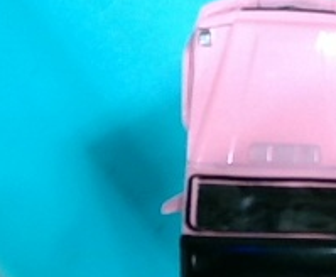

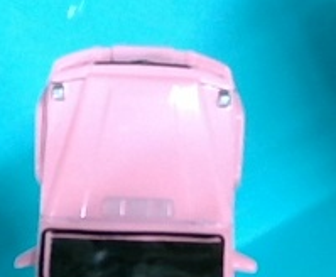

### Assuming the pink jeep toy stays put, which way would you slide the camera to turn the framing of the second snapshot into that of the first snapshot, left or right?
Left.

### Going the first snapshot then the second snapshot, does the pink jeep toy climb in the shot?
No.

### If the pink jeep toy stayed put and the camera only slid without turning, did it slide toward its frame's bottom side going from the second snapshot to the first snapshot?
Yes.

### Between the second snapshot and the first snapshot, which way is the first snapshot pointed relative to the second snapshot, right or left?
Left.

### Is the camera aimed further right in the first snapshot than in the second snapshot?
No.

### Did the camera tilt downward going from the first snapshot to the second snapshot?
No.

